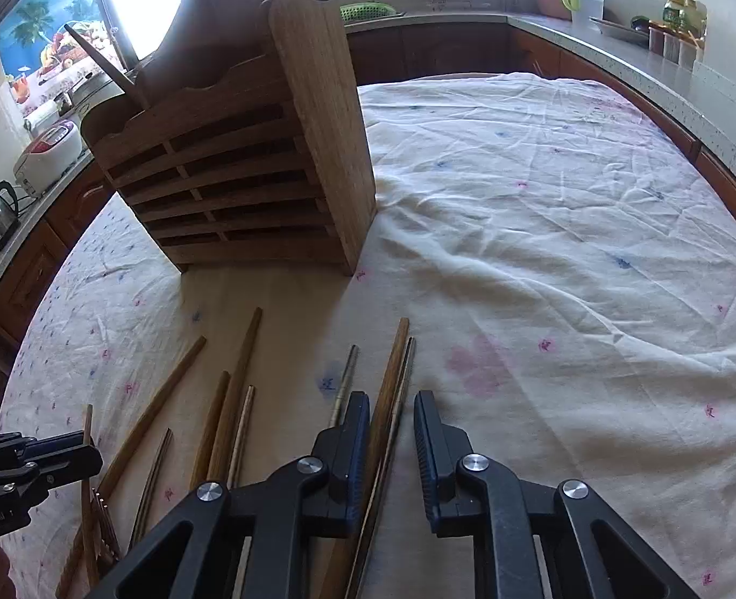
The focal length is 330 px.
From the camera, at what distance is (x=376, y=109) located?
29.8 centimetres

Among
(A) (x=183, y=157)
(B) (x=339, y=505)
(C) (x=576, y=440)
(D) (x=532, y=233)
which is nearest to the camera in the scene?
(B) (x=339, y=505)

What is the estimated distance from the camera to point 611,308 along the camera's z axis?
123 millimetres

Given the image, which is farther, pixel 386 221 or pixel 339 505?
pixel 386 221

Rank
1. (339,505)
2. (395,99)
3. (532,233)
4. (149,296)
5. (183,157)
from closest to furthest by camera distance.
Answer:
(339,505) < (183,157) < (532,233) < (149,296) < (395,99)

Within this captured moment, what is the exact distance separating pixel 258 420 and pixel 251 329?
0.047 metres

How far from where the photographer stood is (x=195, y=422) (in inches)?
5.29

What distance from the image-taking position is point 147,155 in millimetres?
128

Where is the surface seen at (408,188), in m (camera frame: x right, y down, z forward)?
(0.025, -0.070, 0.201)

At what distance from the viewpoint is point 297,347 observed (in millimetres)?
149

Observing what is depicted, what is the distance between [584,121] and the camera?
9.26 inches

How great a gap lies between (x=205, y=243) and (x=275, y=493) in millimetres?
155

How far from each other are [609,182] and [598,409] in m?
0.167

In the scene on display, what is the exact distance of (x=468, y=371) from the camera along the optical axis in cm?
12.4

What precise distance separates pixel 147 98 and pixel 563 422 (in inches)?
8.51

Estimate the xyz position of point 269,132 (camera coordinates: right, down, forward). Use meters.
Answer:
(-0.038, -0.063, 0.111)

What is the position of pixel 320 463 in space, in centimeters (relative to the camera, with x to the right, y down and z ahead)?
(-1.2, 4.1, 7.5)

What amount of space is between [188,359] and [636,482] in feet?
0.701

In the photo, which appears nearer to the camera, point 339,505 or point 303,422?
point 339,505

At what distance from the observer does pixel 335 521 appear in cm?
6.1

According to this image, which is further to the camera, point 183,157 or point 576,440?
point 183,157

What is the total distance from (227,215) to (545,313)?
6.29 inches

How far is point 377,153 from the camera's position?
9.44 inches
